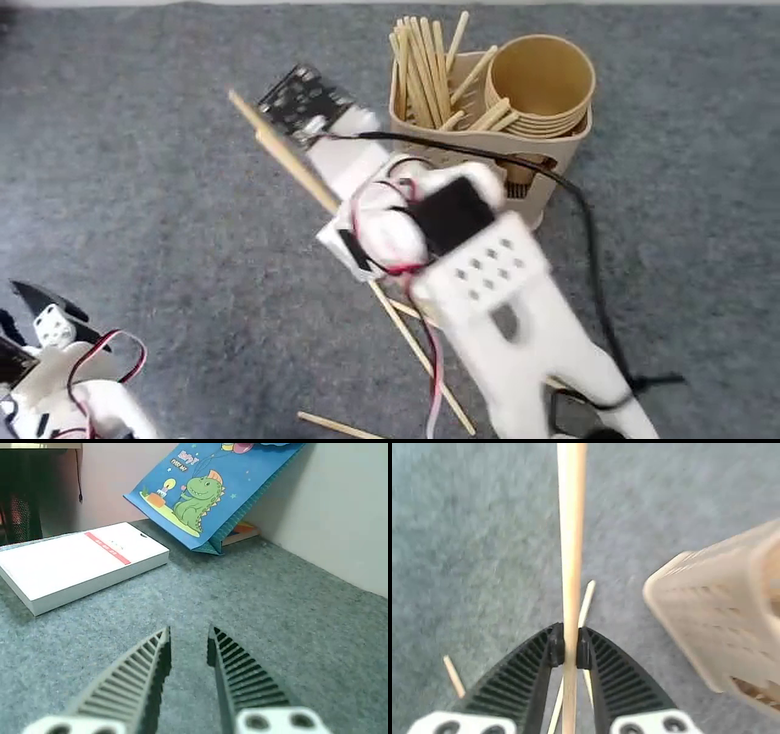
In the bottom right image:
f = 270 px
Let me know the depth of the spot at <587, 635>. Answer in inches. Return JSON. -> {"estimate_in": 5.0}
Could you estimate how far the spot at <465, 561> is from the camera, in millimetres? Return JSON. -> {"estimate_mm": 269}
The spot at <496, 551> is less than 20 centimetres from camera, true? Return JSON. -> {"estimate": false}
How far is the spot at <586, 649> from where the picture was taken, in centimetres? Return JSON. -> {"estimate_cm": 12.3}
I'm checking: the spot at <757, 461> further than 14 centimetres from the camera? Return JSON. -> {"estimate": true}
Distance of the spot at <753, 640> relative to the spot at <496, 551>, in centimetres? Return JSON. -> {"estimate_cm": 23.2}
